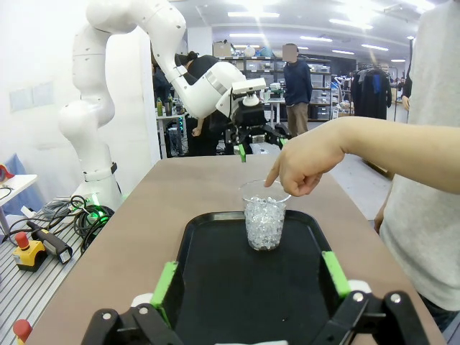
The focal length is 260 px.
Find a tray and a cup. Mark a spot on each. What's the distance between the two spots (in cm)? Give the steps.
Tray: pixel (248, 296), depth ~ 33.9 cm
Cup: pixel (264, 203), depth ~ 38.3 cm
Offset in the image plane ~ 13.0 cm
Depth offset = 38.3 - 33.9 = 4.4 cm
Straight-line distance = sqrt(offset in the image plane**2 + depth offset**2) = sqrt(13.0**2 + 4.4**2) = 13.7 cm
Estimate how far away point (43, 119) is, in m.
1.80
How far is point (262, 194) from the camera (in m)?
0.44
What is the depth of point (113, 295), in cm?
34.7
